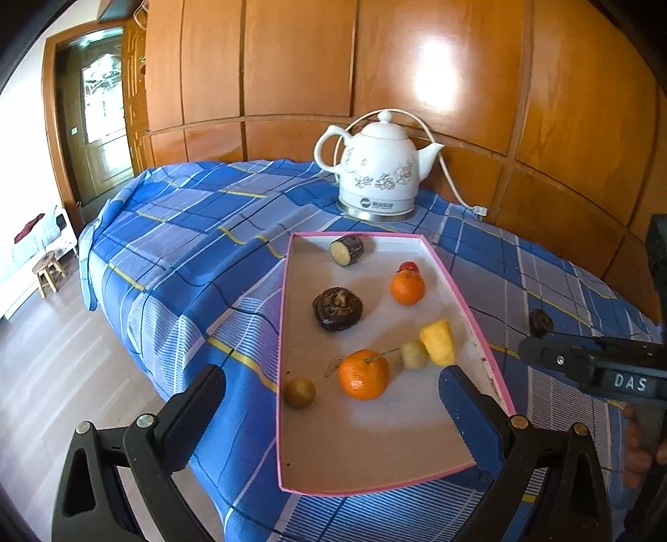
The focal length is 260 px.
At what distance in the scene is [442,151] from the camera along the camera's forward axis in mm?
474

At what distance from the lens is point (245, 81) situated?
1.825 feet

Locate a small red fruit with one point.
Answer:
[409, 267]

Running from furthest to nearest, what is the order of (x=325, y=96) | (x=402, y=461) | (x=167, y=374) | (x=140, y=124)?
1. (x=140, y=124)
2. (x=325, y=96)
3. (x=167, y=374)
4. (x=402, y=461)

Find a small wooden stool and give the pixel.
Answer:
(43, 270)

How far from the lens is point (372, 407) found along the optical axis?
0.19 meters

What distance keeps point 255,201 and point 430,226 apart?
342 millimetres

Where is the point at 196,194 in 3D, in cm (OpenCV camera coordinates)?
(-33.5, -24.0, 54.2)

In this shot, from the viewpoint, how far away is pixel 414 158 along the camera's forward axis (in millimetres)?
385

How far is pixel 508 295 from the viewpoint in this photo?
31.1cm

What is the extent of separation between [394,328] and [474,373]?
0.10 m

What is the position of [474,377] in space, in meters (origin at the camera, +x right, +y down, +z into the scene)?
(0.139, 0.084, 0.211)

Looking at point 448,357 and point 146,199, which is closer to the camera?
point 448,357

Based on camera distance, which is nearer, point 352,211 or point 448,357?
point 448,357

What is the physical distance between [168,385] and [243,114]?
0.79 metres

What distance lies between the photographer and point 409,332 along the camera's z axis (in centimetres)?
25.4

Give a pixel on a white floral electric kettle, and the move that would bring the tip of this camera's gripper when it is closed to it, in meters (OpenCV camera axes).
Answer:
(377,171), offset (0.075, -0.229, 0.250)

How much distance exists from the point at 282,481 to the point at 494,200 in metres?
0.63

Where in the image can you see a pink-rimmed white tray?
(288, 334)

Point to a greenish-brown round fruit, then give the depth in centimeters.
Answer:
(299,392), 18.1 centimeters

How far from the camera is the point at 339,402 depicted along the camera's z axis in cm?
19.6

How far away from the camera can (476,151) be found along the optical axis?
43.7 centimetres

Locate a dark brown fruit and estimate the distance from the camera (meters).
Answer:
(337, 309), 0.242 meters
